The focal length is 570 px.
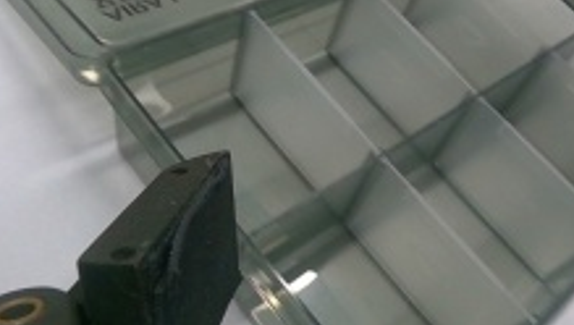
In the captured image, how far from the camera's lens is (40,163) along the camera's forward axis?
18.8 cm

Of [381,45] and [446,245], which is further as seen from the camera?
[381,45]

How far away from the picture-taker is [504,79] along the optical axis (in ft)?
0.641

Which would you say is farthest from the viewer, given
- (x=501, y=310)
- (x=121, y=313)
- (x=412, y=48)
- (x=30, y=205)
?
(x=412, y=48)

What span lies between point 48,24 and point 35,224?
0.060 m

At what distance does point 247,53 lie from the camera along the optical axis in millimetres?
195

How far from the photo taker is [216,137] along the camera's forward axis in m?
0.206

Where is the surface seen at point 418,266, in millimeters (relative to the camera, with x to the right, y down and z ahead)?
(41, 32, 172)

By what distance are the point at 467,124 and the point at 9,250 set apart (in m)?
0.148

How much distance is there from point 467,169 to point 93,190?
0.418ft

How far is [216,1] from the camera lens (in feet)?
0.799

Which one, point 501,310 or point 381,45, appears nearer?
point 501,310

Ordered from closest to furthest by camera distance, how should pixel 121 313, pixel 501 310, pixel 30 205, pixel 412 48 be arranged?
pixel 121 313 < pixel 501 310 < pixel 30 205 < pixel 412 48

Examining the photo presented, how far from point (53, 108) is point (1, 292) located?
2.50 inches

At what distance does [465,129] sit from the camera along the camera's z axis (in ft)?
0.642

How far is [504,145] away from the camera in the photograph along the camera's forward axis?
0.606ft

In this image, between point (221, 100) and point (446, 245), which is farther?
point (221, 100)

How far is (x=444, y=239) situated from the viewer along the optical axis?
157mm

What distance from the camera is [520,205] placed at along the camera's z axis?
0.190 metres

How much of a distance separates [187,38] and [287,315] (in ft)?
0.301

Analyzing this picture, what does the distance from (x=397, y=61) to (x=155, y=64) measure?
0.284 feet

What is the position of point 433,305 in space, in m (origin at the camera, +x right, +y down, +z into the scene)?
(0.046, 0.045, 0.174)

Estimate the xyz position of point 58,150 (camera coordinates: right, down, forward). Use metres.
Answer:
(-0.071, -0.003, 0.191)
